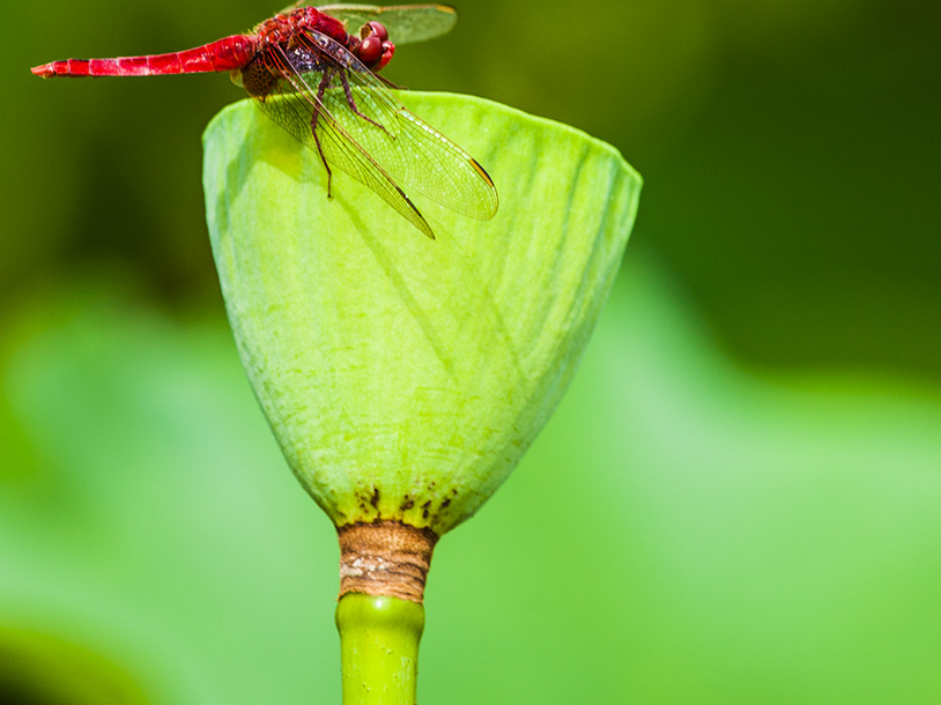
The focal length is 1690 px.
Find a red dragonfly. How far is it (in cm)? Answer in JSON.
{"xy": [334, 96], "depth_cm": 20.5}
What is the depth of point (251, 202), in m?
0.181
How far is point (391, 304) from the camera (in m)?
0.174
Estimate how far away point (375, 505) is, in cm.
17.3
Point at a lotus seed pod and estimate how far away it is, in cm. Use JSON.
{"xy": [412, 310], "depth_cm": 17.4}
